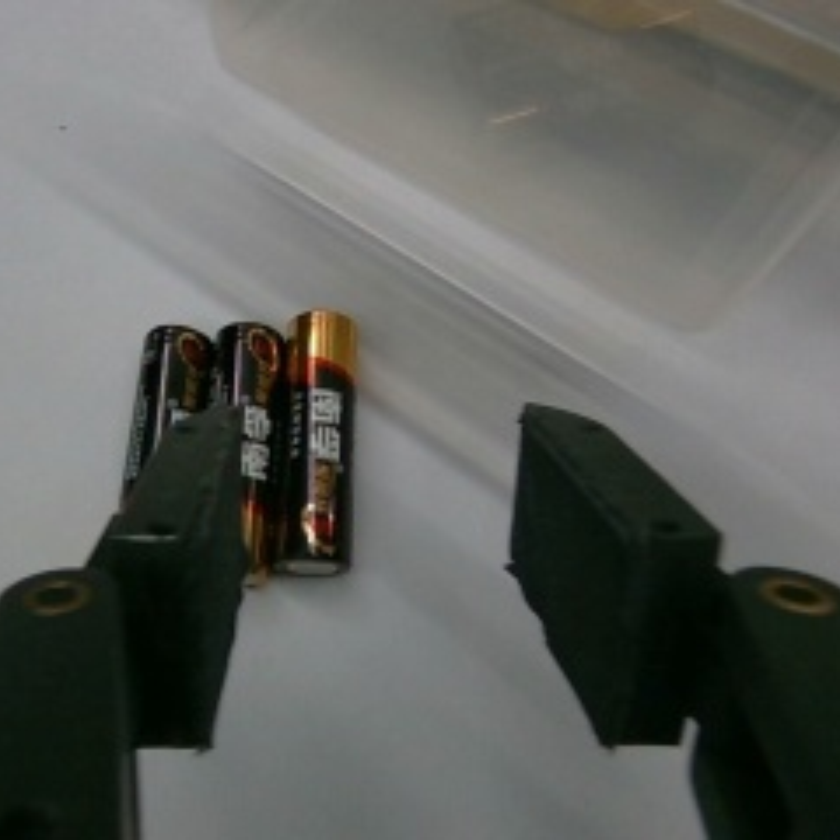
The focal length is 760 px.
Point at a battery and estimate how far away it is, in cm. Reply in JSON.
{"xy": [316, 540], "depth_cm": 13.4}
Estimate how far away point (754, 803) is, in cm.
6.0
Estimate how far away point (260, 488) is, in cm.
13.9
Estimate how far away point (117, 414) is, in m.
0.156
